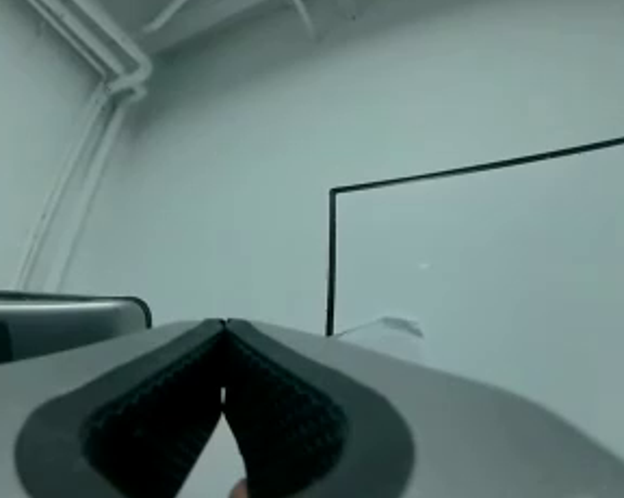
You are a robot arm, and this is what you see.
**is the camera less than 3 ft away from the point at column 317, row 185**
No.

**is the camera less than 10 ft away from the point at column 382, row 137**
Yes.

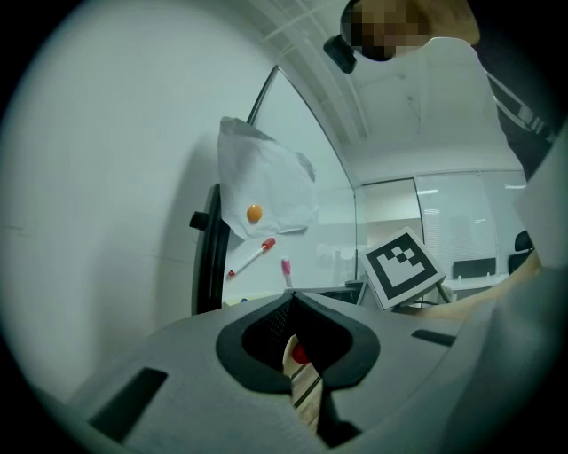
**is the camera less than 0.9 ft away from the point at column 302, row 276**
No.

**is the camera less than 2 ft away from the point at column 289, row 163**
Yes.

